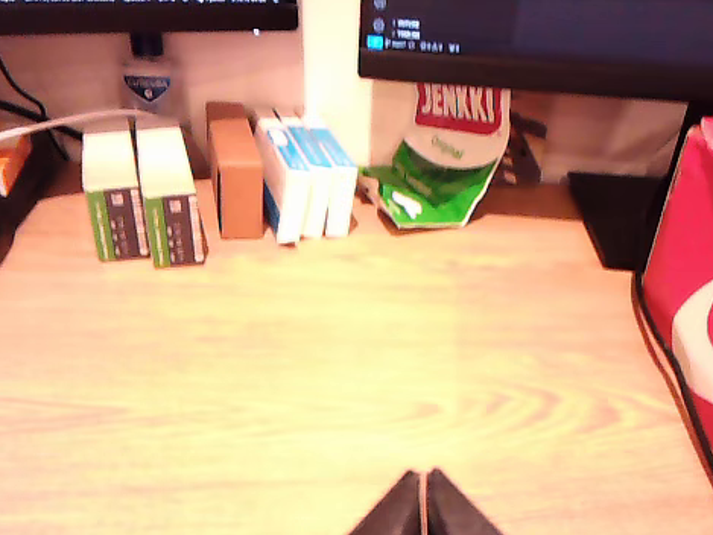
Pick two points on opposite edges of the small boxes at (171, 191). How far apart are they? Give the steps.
Actual span ≈ 2.9 cm
Opposite edges: (144, 196), (193, 188)
Span in the image = √((193 - 144)² + (196 - 188)²) = 50 px
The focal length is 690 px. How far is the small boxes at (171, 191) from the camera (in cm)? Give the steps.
Distance = focal length · actual span / span in the image = 690 · 2.9 / 50 = 40.0 cm
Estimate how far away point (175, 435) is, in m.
0.31
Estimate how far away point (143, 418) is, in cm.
31.8
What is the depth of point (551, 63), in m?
0.45
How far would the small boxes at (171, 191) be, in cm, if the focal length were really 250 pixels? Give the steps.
Distance = focal length · actual span / span in the image = 250 · 2.9 / 50 = 14.5 cm
